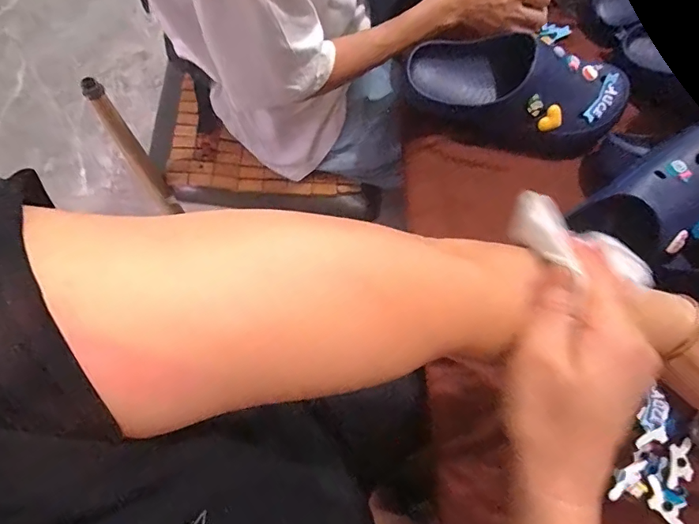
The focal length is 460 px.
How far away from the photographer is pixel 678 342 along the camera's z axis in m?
0.348

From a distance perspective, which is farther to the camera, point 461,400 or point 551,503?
point 461,400

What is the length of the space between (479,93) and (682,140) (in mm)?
242

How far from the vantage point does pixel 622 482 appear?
0.523 m

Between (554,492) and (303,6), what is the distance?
0.486 m

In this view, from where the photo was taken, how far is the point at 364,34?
23.41 inches

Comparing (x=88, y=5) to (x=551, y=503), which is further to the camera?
(x=88, y=5)

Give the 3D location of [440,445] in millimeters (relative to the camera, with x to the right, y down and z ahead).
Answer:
(106, 215, 543)

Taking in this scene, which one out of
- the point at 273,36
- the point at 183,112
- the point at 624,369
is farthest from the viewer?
the point at 183,112

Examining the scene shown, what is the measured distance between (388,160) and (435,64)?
0.593 feet

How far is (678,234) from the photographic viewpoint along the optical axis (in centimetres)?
48.5

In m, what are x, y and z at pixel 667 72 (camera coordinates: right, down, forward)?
(0.443, -0.264, 0.648)

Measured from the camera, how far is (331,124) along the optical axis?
0.741 metres

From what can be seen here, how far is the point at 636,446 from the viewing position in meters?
0.544

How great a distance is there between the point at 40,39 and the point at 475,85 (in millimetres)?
1568

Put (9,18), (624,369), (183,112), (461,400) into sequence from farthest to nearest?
(9,18) → (183,112) → (461,400) → (624,369)

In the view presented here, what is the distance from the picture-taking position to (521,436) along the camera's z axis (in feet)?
0.726

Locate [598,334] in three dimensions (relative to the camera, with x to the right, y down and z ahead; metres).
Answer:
(0.118, 0.035, 0.221)

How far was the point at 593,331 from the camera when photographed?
22.2 cm

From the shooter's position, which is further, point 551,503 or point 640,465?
point 640,465

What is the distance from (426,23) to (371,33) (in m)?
0.073

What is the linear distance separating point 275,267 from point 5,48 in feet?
5.692

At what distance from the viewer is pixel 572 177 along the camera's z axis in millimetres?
623
